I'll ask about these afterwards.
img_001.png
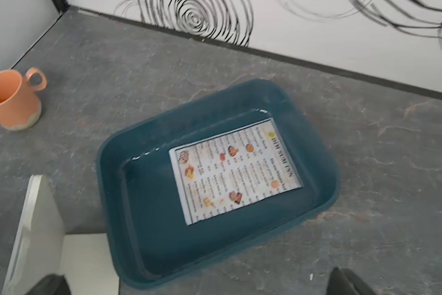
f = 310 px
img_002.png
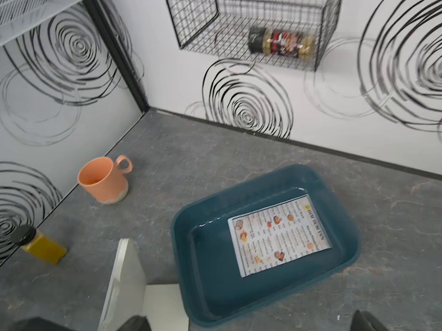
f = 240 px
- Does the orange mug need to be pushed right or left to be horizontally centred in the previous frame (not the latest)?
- right
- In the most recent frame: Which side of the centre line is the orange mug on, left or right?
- left
